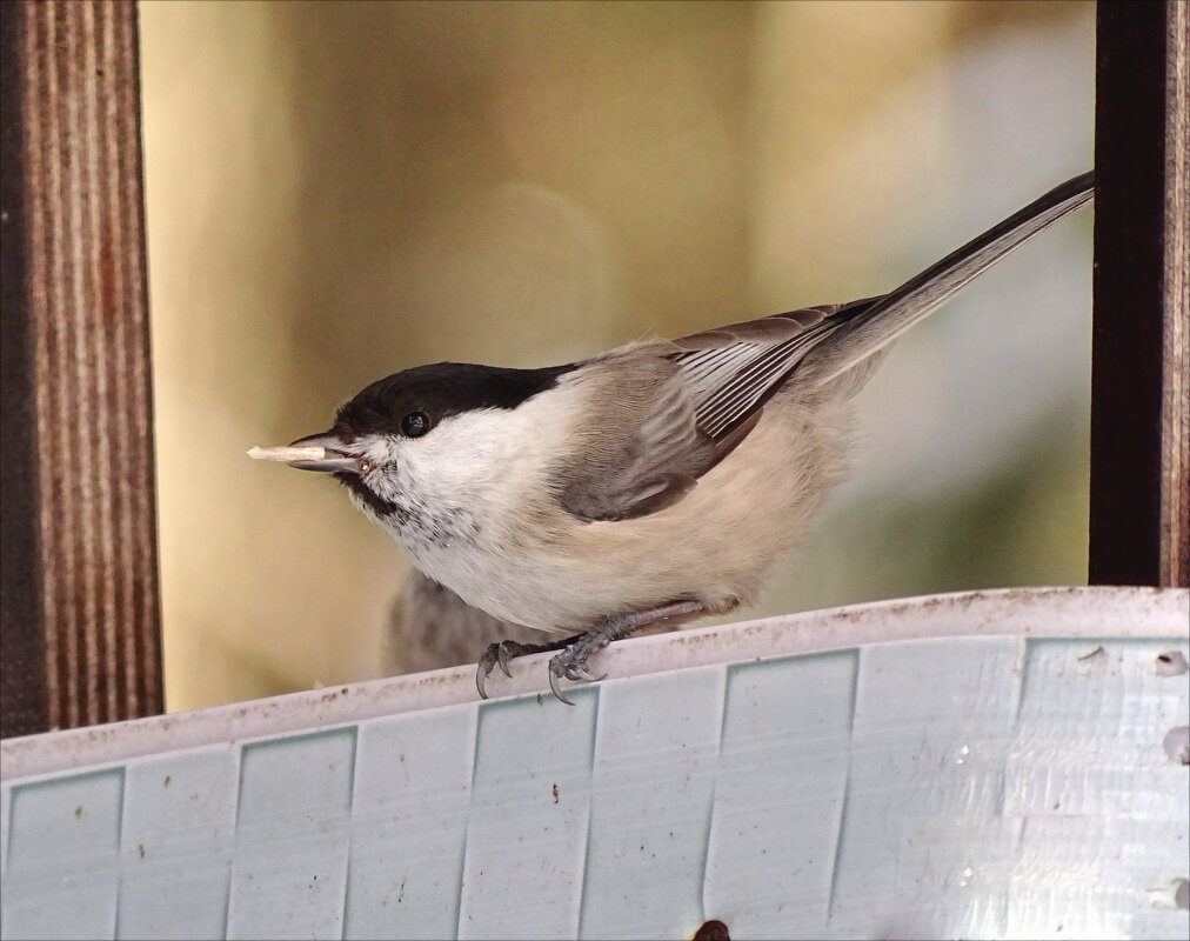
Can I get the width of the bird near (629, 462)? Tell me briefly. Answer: Roughly 3.7 cm.
